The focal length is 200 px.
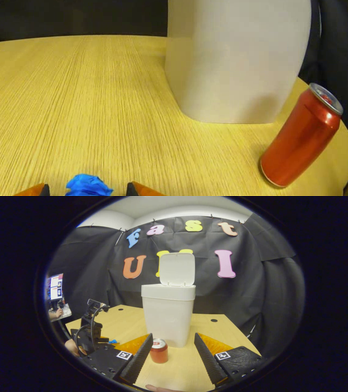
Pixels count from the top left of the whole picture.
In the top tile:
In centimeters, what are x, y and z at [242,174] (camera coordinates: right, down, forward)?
(8.0, 8.5, 18.6)

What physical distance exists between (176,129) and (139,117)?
46 mm

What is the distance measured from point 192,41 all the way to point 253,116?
0.481 feet

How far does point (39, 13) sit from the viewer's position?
1.422 feet

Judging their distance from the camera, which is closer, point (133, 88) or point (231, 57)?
point (231, 57)

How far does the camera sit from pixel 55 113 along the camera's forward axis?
0.627 ft

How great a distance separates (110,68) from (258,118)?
257 mm

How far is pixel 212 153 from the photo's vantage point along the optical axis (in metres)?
0.20

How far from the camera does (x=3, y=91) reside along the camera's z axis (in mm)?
198

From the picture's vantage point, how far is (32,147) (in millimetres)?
142

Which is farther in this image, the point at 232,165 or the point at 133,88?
the point at 133,88

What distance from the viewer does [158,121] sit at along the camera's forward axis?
225mm

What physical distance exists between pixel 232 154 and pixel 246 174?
33mm

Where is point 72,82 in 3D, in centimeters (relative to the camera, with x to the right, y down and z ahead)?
(-14.6, -2.7, 25.7)

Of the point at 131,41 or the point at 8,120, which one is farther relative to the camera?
the point at 131,41

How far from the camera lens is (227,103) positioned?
9.25 inches

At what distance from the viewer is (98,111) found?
0.21 metres
